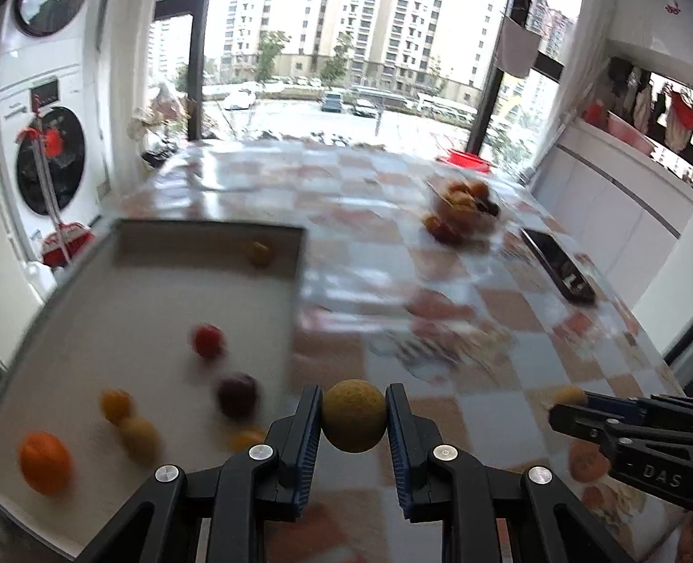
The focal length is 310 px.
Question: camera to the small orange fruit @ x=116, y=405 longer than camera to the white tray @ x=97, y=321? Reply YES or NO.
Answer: NO

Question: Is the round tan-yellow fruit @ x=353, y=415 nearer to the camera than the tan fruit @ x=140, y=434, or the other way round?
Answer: the round tan-yellow fruit

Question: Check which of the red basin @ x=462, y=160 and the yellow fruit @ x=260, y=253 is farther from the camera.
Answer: the red basin

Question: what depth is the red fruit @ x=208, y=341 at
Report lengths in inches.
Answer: 7.3 inches

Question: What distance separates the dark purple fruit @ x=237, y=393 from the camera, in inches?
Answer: 6.2 inches

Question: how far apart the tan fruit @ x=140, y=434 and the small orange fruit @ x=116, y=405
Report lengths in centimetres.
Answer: 2.9 centimetres

